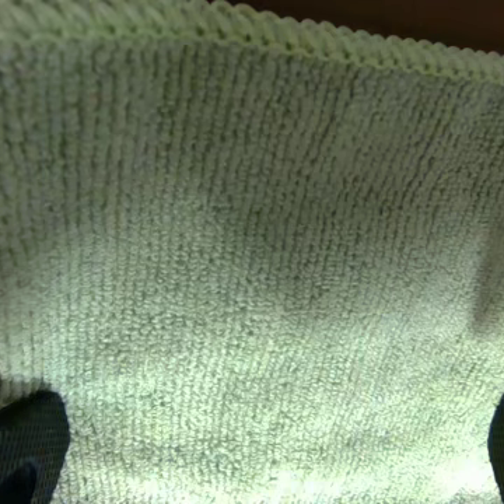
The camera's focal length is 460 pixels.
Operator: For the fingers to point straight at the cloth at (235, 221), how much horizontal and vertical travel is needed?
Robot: Left: 0.006 meters and up: 0.040 meters
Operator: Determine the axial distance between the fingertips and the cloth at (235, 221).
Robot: ~0.009 meters
